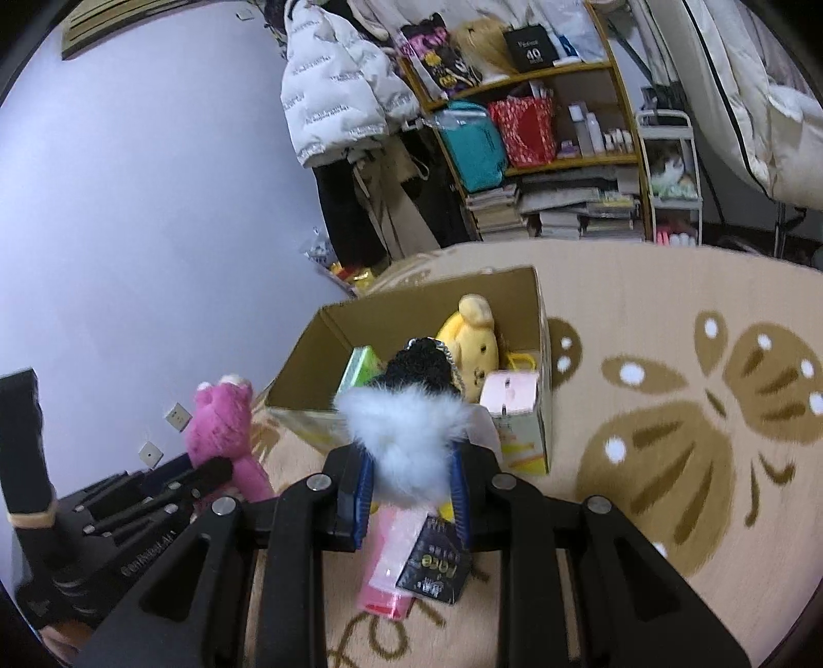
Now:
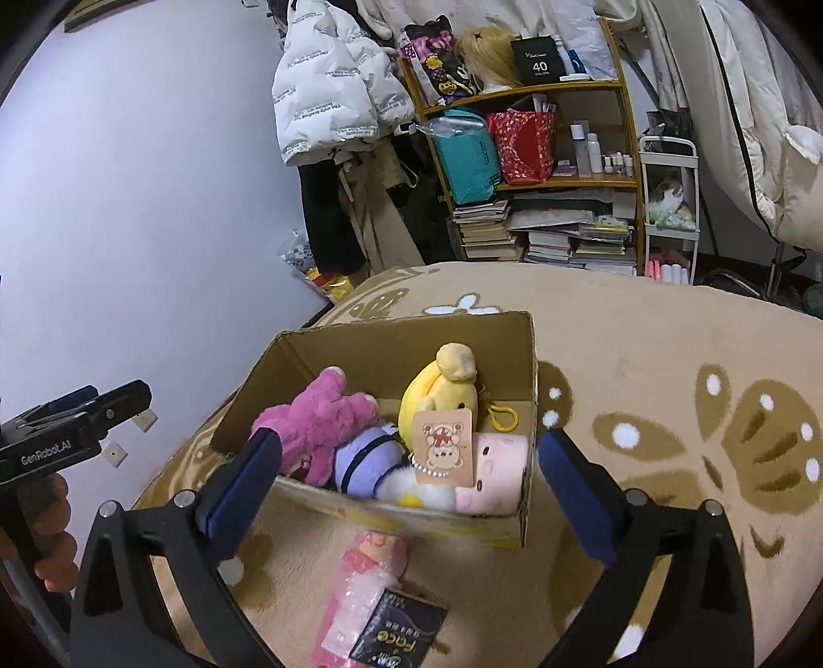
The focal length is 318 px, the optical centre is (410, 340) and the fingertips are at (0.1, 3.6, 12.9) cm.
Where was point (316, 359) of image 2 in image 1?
[353, 327]
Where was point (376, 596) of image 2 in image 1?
[419, 527]
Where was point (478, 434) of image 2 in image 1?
[500, 372]
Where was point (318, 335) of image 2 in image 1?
[355, 305]
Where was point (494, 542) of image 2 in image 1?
[522, 465]
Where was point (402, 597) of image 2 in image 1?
[443, 521]
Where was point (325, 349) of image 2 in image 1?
[361, 317]
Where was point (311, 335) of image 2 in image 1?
[349, 306]
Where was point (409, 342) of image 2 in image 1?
[435, 300]
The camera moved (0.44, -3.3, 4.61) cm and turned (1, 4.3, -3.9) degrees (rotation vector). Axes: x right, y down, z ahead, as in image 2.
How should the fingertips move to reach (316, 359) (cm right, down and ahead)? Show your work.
In image 1: (353, 327)
Lens distortion: small
Corrected for the turn = (353, 327) rotated by (-1, -4.3, 3.9) degrees = (329, 328)
Disparity in y = 328 - 359 = -31 px
Pixels from centre = 328 - 340 = -12 px
Depth = (focal length * move down - pixels from centre * move ahead) / disparity = (318 * (-3.3) - (-12) * 4.61) / (-31) = (-1049.4 - (-55.32)) / (-31) = -994.08 / (-31) = 32.1 cm
Right of the camera: about -9.8 cm
Down from the camera: about 2.0 cm
From the fingertips = (right, down, depth) - fingertips = (-9.8, 2.0, 32.1) - (0.1, 3.6, 12.9) = (-9.9, -1.6, 19.2) cm
Between the fingers? no
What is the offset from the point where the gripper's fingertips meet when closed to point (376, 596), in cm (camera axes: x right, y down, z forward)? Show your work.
In image 1: (419, 527)
Lens distortion: too large to triangulate
Depth: about 17.4 cm
Right of the camera: about -2.5 cm
Down from the camera: about 18.6 cm
From the fingertips = (right, down, depth) - fingertips = (-2.5, 18.6, 17.4) - (0.1, 3.6, 12.9) = (-2.6, 15.0, 4.5) cm
Between the fingers? no
